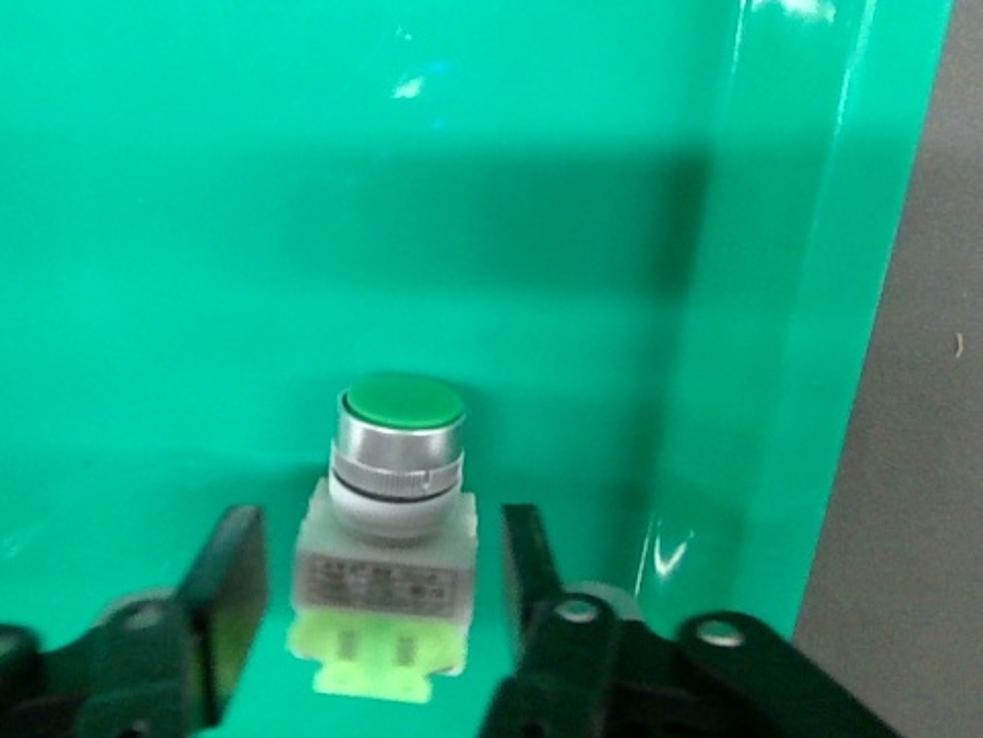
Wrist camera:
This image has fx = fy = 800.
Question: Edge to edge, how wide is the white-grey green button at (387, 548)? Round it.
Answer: 4 cm

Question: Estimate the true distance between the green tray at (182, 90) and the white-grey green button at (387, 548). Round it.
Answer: 10 cm

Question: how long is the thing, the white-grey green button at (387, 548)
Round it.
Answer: 7 cm

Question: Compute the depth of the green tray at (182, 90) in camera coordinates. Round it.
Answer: 16 cm

